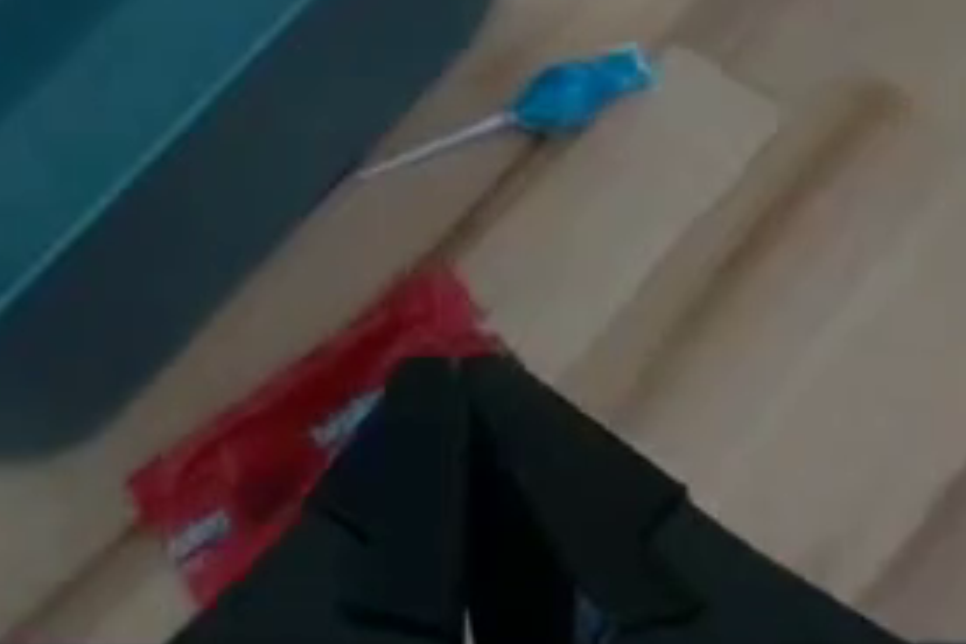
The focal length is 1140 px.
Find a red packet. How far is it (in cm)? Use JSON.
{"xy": [225, 484], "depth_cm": 32.3}
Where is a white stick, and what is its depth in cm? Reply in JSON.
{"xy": [488, 127], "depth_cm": 35.2}
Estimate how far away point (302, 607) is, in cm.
6.1
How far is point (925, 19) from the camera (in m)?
0.343
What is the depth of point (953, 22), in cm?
34.1
